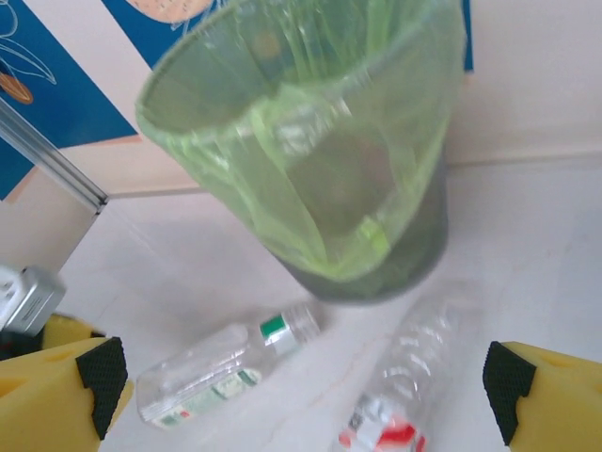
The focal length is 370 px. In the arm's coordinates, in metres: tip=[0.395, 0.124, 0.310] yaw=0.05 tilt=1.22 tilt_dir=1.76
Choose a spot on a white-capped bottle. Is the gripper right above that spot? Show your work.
White-capped bottle: pixel (235, 358)
Going straight down, the gripper lands: below the picture
Gap right in the picture ≈ -0.169 m
Gap up in the picture ≈ 0.114 m
Picture right, in the arm's axes = (cos(yaw), sin(yaw)) = (cos(0.05), sin(0.05)) = (0.999, 0.050)
Picture up, in the arm's axes = (-sin(yaw), cos(yaw)) = (-0.050, 0.999)
Move = gap right × picture right + gap up × picture up = -0.169 × (0.999, 0.050) + 0.114 × (-0.050, 0.999) = (-0.175, 0.105) m
New position = tip + move = (0.395, 0.124) + (-0.175, 0.105) = (0.220, 0.229) m
Length of the move = √((-0.175)² + 0.105²) = 0.204 m
Lined up (within 0.02 m)? 0.204 ≥ 0.02, so no
